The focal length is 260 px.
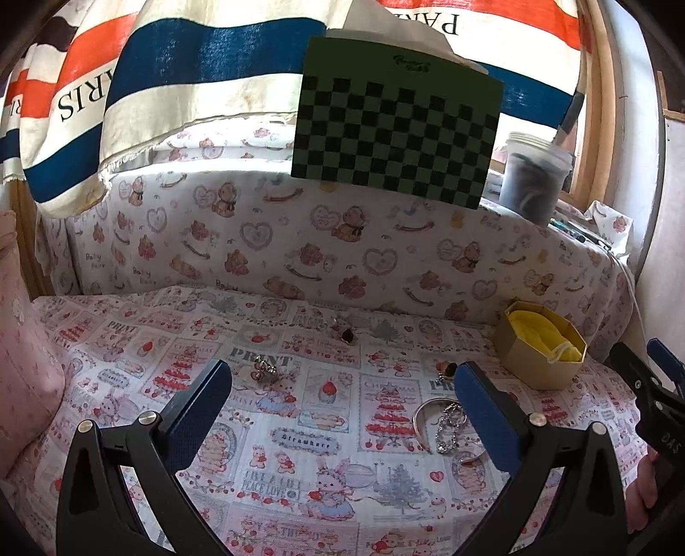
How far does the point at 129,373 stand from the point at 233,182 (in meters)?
0.205

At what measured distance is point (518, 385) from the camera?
207 millimetres

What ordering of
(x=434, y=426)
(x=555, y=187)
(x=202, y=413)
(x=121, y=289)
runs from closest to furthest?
(x=202, y=413), (x=434, y=426), (x=555, y=187), (x=121, y=289)

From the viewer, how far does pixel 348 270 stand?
0.901 feet

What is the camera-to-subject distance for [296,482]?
0.121 metres

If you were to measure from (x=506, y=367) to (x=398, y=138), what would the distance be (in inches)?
9.78

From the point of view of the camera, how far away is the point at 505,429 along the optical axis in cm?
6.1

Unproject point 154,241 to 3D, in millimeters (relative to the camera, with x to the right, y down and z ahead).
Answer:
(-226, -53, 257)

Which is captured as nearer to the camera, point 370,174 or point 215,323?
point 370,174

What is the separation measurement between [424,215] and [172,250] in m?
0.286

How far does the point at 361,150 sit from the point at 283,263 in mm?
140

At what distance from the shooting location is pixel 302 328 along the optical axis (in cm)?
24.9

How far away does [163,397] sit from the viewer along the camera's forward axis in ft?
0.501

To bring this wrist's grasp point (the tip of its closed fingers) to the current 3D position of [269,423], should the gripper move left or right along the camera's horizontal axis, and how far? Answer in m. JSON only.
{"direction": "left", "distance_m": 0.048}

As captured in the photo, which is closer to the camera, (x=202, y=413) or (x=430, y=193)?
(x=202, y=413)

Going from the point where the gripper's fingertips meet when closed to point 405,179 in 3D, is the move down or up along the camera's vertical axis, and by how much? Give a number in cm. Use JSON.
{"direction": "up", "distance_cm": 12.4}

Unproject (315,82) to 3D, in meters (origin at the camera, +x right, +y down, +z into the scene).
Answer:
(-0.020, -0.161, 0.162)

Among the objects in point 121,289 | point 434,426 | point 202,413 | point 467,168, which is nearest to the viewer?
point 202,413

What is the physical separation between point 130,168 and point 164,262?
0.157m

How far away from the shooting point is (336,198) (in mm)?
236

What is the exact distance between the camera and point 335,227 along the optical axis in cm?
25.0

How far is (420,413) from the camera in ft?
0.596

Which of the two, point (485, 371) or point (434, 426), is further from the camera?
point (485, 371)

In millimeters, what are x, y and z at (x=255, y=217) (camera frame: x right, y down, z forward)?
(-86, -68, 248)

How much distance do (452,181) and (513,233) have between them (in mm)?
107

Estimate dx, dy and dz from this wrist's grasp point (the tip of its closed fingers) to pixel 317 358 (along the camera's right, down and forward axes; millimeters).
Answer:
(-19, 27, 87)

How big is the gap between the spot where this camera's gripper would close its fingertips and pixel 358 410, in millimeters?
76
